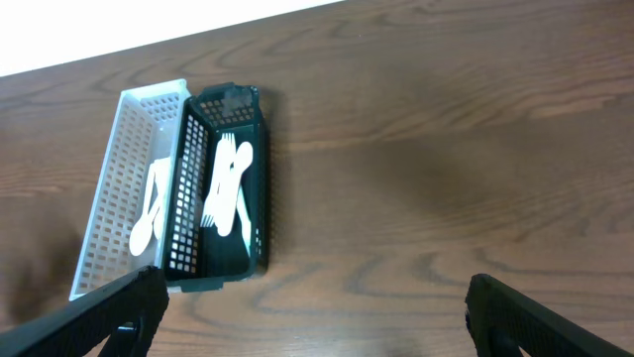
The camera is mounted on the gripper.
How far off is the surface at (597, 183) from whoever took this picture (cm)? 41.9 cm
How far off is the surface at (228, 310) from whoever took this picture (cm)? 44.8 cm
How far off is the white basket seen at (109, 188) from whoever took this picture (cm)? 48.8 cm
